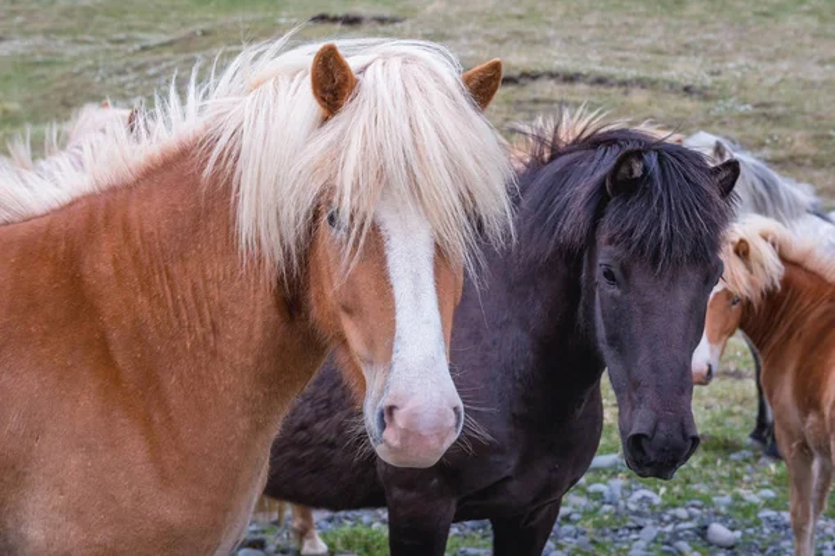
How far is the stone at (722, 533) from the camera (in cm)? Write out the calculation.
Edges: (707, 527), (735, 544)
Real size ≈ 21.8 cm
Apparent size = √((735 − 707)² + (544 − 527)²) = 33 px
Focal length ≈ 1940 px
Depth = focal length × real size ÷ apparent size = 1940 × 21.8 ÷ 33 = 1281.6 cm
